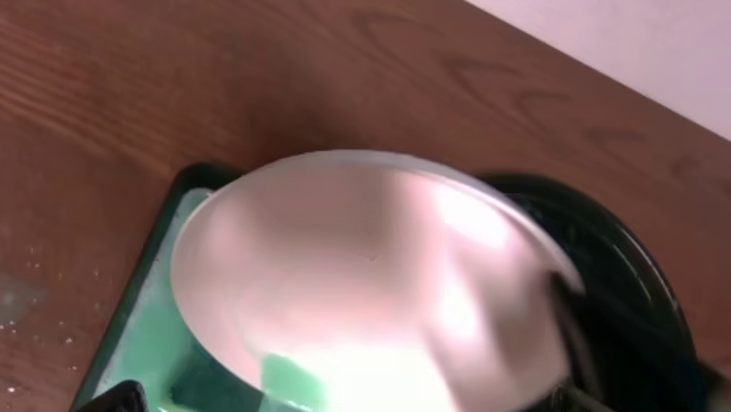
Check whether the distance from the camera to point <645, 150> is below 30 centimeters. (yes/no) no
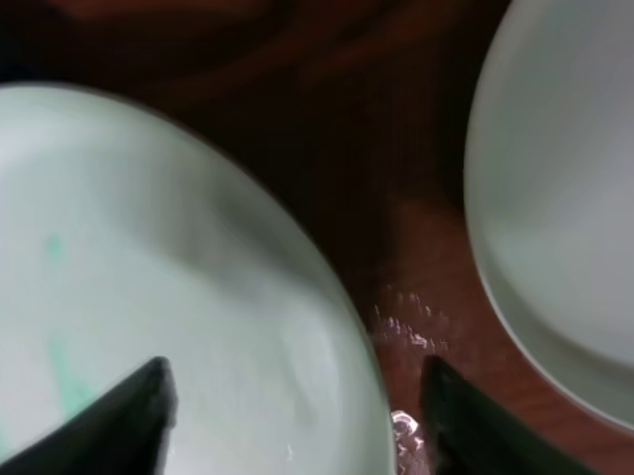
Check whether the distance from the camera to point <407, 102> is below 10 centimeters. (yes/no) no
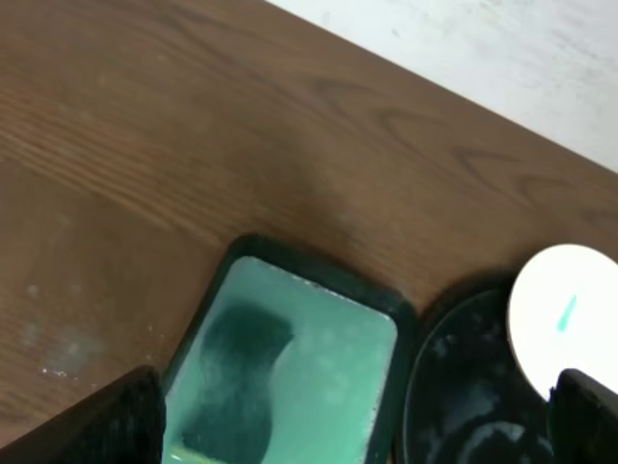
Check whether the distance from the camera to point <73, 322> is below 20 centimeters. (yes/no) no
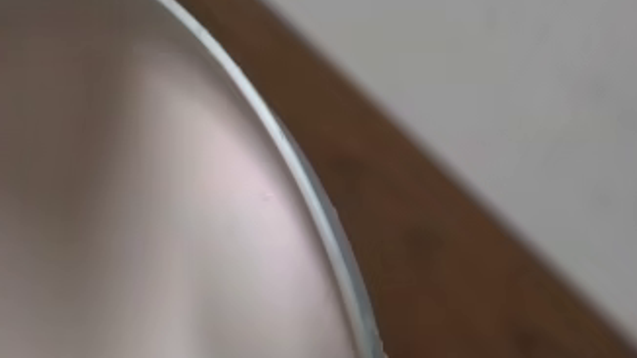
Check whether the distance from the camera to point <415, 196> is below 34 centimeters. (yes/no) no
